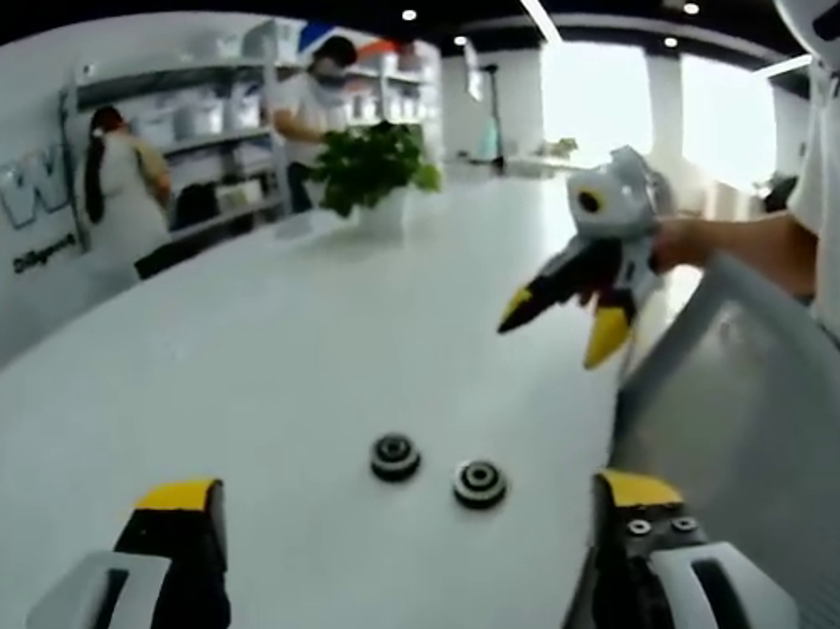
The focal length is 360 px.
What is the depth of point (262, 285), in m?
0.719
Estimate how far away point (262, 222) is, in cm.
280.0
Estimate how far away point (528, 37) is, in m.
3.877
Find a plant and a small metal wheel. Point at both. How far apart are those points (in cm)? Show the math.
Plant: at (364, 163), depth ≈ 82.2 cm
Small metal wheel: at (394, 455), depth ≈ 28.1 cm
Gap in the image plane ≈ 49.6 cm
Depth gap = 82.2 − 28.1 = 54.1 cm
Straight-line distance = √(gap in the image plane² + depth gap²) = √(49.6² + 54.1²) = 73.4 cm
